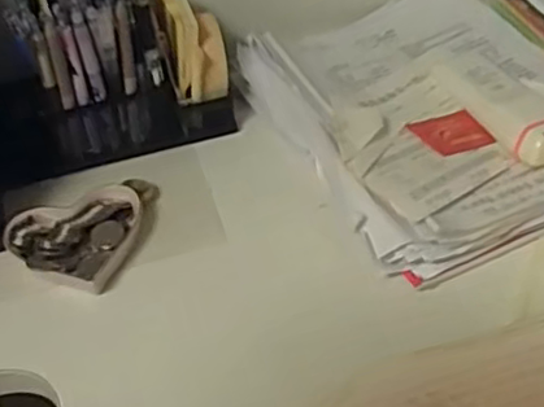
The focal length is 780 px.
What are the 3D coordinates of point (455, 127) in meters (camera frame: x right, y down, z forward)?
(0.143, -0.059, 0.610)

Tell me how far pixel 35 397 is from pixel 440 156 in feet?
1.10

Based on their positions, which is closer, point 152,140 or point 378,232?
point 378,232

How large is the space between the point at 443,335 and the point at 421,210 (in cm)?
8.3

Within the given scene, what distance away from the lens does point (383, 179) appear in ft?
1.80

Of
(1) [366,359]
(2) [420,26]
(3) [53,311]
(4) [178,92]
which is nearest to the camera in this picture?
(1) [366,359]

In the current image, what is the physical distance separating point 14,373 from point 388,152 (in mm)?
303

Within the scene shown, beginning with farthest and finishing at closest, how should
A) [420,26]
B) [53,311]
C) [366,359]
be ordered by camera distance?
[420,26] → [53,311] → [366,359]

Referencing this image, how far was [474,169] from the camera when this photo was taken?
22.26 inches

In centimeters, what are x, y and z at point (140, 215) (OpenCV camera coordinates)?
(-10.0, 0.9, 60.0)

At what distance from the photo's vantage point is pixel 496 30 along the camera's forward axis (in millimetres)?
709

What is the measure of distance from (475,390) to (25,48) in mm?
414

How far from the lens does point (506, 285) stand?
1.765 feet

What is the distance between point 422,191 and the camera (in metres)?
0.54

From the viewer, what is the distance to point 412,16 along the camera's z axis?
0.75 m

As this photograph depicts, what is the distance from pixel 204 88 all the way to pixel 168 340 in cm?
23.1

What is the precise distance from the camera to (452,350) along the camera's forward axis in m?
0.50

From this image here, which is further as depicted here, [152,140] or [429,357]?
[152,140]

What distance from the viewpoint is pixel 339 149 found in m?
0.58

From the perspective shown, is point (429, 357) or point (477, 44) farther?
point (477, 44)

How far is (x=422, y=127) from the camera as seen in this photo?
61.2 centimetres

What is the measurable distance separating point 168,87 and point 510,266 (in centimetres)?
30.6

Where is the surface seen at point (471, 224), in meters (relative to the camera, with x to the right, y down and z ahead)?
(0.136, 0.015, 0.532)
